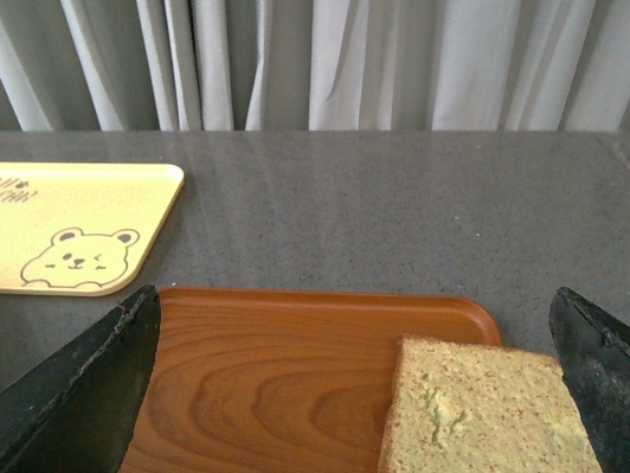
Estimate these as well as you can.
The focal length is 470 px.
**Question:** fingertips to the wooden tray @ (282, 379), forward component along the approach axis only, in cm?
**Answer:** approx. 16.0 cm

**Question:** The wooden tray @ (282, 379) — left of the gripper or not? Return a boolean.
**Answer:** true

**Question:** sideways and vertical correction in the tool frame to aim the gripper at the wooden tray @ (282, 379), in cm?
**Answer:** 3.4 cm left / 22.8 cm down

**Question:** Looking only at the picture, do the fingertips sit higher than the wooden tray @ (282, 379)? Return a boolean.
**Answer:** true

